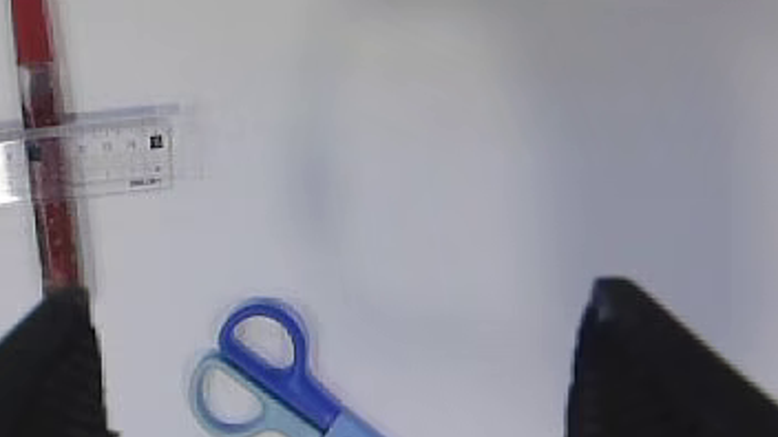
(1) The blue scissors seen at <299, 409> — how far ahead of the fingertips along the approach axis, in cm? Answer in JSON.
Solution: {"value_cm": 22.1}
